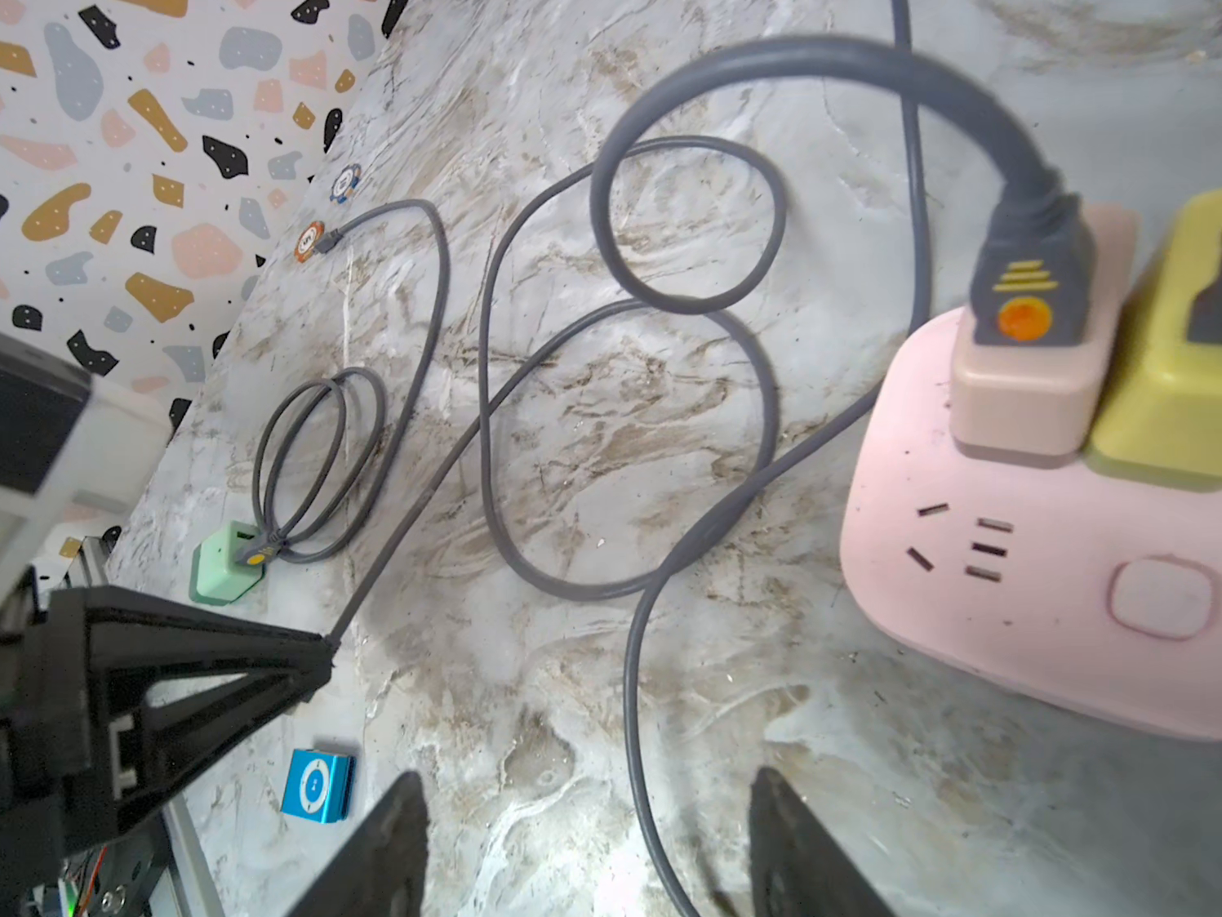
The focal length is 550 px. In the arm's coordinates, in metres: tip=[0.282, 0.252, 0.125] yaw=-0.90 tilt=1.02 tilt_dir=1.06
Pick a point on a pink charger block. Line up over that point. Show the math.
Pink charger block: pixel (1168, 610)
Spot straight below the gripper: (766, 786)
Gap right in the picture ≈ 0.101 m
Gap up in the picture ≈ 0.034 m
Picture right, in the arm's axes = (cos(yaw), sin(yaw)) = (cos(-0.90), sin(-0.90)) = (0.622, -0.783)
Picture up, in the arm's axes = (-sin(yaw), cos(yaw)) = (0.783, 0.622)
Move = gap right * picture right + gap up * picture up = 0.101 * (0.622, -0.783) + 0.034 * (0.783, 0.622) = (0.089, -0.058) m
Target = tip + move = (0.282, 0.252) + (0.089, -0.058) = (0.371, 0.194) m
Length of the move = sqrt(0.089^2 + (-0.058)^2) = 0.106 m
Lined up before moving (within 0.02 m)? 0.106 >= 0.02, so no
